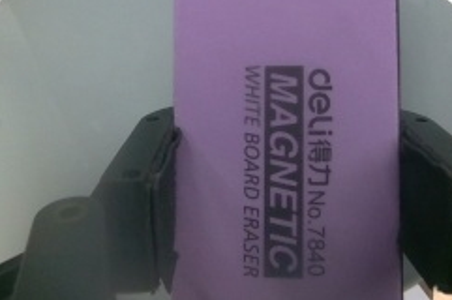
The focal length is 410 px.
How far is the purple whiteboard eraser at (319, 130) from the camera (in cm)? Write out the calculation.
Actual size ≈ 4.3 cm
Opposite edges: (182, 130), (396, 130)
Size in the image = 396 - 182 = 214 px
Depth = focal length × actual size / size in the image = 410 × 4.3 / 214 = 8.2 cm
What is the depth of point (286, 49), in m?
0.081
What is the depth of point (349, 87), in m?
0.080
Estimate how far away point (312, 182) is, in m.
0.080
